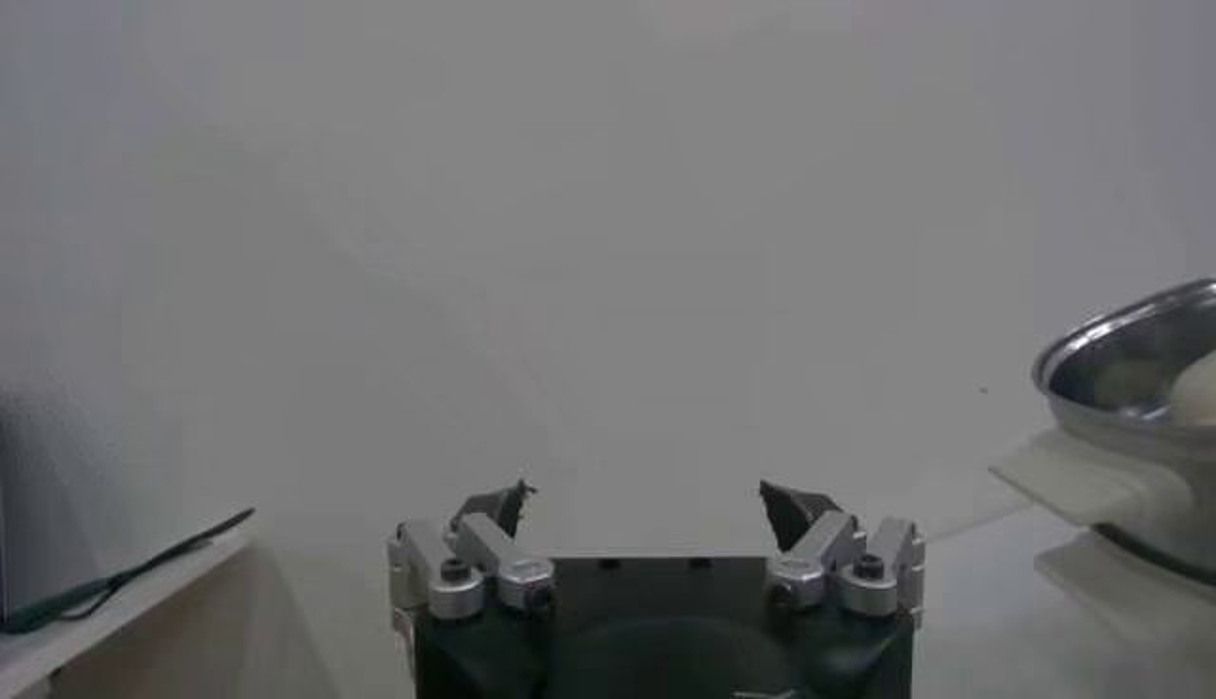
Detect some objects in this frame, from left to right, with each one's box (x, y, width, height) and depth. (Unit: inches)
1. black cable: [0, 509, 255, 125], 21.2 in
2. white electric cooking pot: [994, 279, 222, 355], 11.3 in

